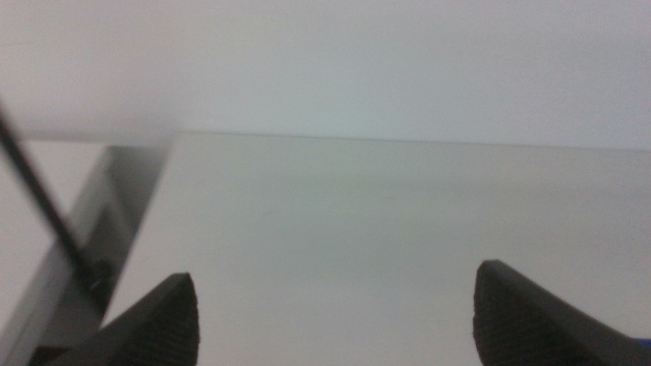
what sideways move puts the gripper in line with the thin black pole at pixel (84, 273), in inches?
left by 9.9
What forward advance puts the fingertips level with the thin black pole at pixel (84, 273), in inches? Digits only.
12.3
